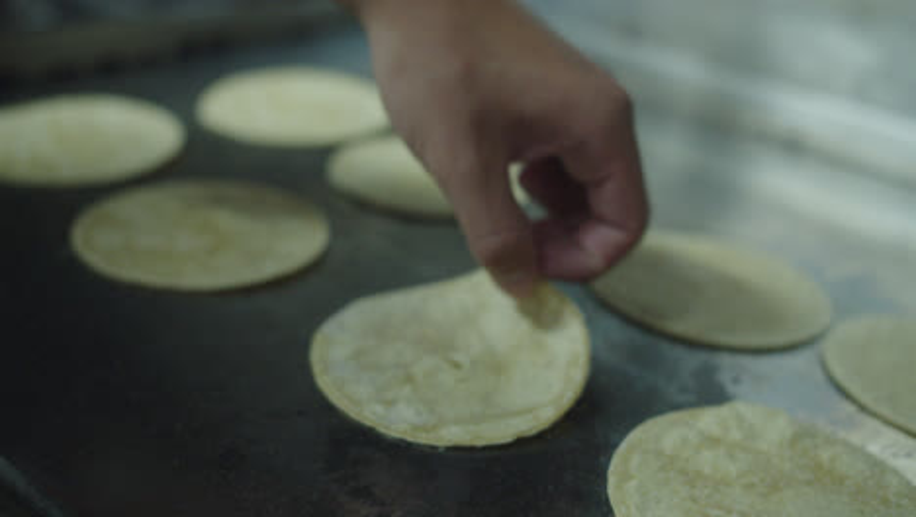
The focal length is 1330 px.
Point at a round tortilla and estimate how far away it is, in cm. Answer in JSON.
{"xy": [455, 361], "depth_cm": 65.5}
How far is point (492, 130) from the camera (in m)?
0.612
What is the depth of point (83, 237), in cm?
72.9
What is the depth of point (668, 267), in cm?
75.6
